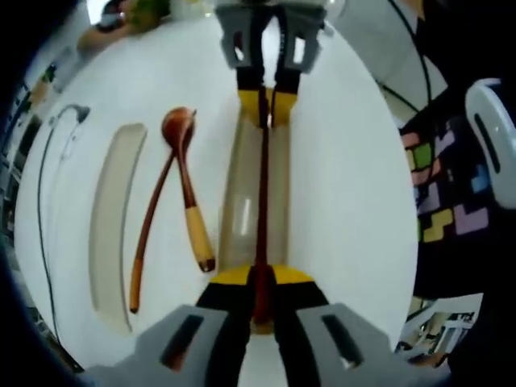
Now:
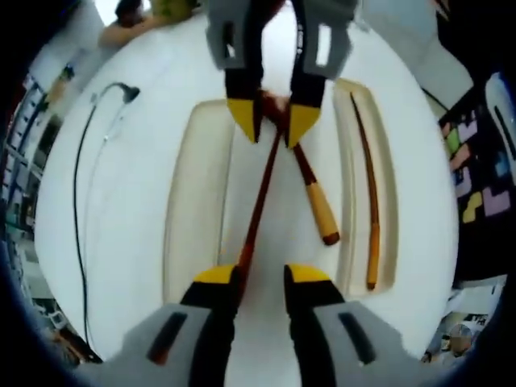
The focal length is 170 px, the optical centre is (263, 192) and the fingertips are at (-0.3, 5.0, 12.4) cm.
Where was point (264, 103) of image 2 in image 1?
[169, 125]
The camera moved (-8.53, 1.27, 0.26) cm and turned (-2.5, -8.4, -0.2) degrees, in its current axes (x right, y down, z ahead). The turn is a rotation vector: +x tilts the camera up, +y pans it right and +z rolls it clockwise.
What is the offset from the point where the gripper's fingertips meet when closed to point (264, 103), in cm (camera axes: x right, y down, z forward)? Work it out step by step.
Same point in image 1: (169, 125)
Lens distortion: too large to triangulate
Estimated depth ≈ 16.8 cm
Right of the camera ≈ 0.2 cm
Down from the camera ≈ -9.7 cm
Offset = (right, down, depth) − fingertips = (0.2, -9.7, 16.8) − (-0.3, 5.0, 12.4) = (0.5, -14.7, 4.4) cm
Would closing now pinch that exact spot? no
